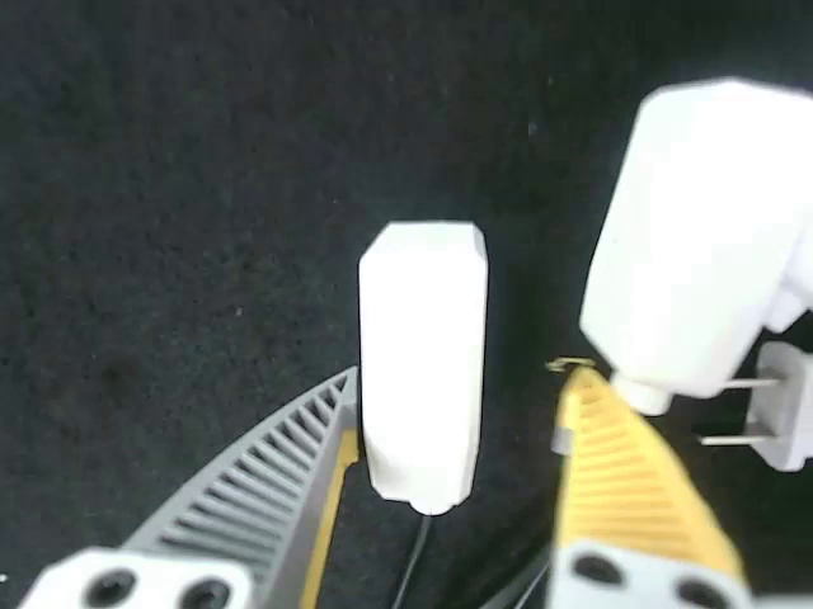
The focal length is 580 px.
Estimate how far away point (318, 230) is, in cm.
12.2
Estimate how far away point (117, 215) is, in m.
0.125
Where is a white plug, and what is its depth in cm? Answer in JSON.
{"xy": [786, 409], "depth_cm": 11.6}
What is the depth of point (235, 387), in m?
0.133
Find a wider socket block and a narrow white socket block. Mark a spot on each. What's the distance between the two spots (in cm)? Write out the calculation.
Wider socket block: at (699, 254), depth ≈ 9.3 cm
Narrow white socket block: at (419, 357), depth ≈ 9.9 cm
Gap across the image ≈ 4.8 cm
Depth gap = 9.9 - 9.3 = 0.6 cm
Distance = √(gap across the image² + depth gap²) = √(4.8² + 0.6²) = 4.8 cm
